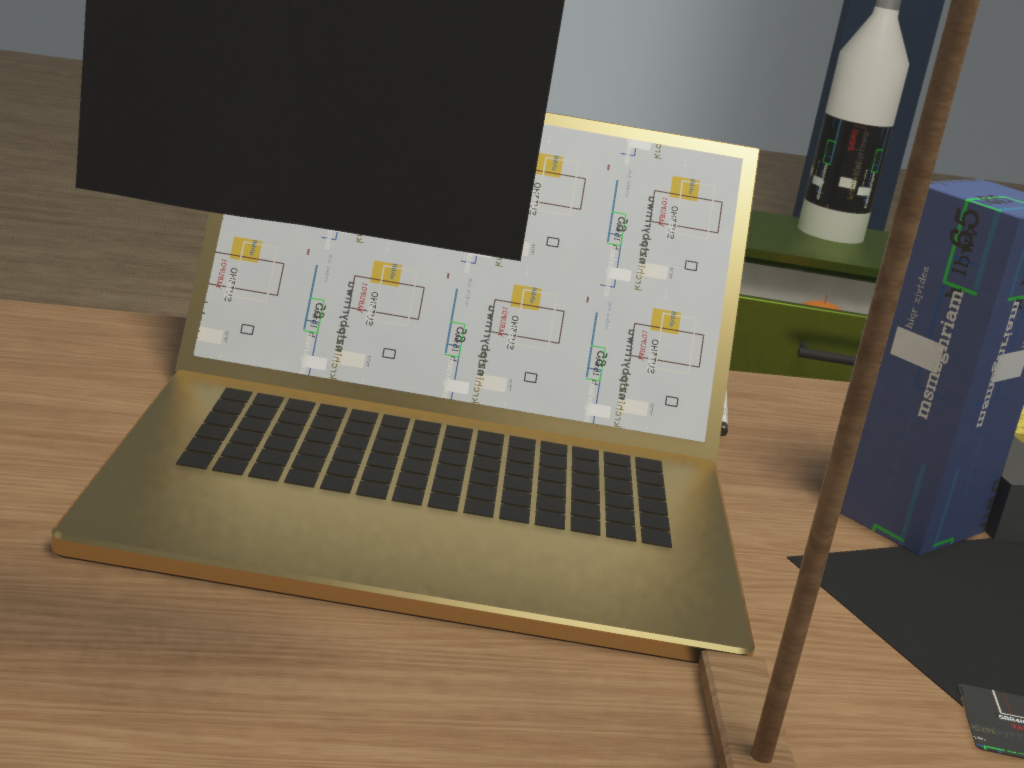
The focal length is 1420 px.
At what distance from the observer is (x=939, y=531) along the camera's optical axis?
0.82 m

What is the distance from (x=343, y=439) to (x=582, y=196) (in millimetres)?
224

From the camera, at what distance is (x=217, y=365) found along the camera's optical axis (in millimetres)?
863

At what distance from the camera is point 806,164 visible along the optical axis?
384.6 cm

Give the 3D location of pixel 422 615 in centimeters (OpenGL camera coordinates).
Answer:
(-4.2, -10.8, -66.0)

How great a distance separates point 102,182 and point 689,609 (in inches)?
13.77

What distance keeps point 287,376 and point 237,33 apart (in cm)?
41.2

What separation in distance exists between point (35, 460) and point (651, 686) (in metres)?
0.34

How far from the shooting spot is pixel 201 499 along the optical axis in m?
0.71

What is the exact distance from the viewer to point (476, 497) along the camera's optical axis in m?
0.76

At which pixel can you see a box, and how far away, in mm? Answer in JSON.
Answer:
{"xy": [947, 374], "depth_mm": 783}

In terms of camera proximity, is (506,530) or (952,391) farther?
(952,391)

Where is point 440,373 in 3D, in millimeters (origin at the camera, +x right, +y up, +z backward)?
(-44, 6, -868)

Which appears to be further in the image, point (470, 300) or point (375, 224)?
point (470, 300)

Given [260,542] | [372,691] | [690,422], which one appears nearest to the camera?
[372,691]

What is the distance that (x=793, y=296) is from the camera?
1.81m

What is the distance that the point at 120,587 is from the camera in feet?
2.12

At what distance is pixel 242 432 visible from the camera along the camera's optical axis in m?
0.79
